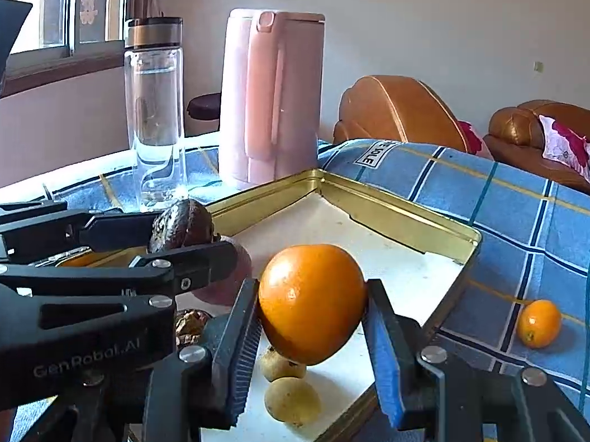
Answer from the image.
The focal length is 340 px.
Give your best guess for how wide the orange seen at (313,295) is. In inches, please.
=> Maybe 1.3 inches.
